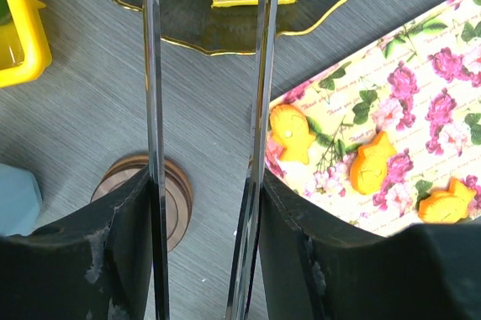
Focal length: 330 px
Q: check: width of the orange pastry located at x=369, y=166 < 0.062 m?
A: Yes
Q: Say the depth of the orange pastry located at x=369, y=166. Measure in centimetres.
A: About 31.3 cm.
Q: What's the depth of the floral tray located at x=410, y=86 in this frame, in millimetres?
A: It's roughly 322 mm from the lens.
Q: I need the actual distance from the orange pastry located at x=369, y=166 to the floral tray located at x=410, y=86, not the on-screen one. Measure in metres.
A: Somewhere around 0.090 m.
